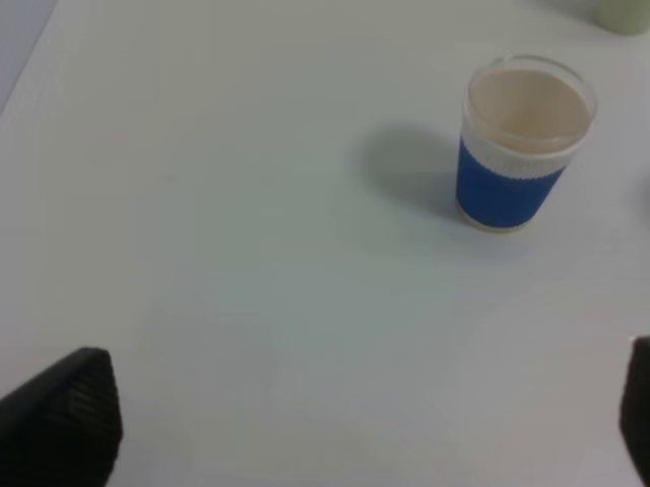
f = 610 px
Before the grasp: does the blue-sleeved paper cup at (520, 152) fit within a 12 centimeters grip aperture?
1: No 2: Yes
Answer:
2: Yes
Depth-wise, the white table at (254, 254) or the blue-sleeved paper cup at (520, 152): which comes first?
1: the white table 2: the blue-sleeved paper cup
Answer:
2: the blue-sleeved paper cup
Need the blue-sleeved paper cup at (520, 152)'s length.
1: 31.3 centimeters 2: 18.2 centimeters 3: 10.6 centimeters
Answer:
3: 10.6 centimeters
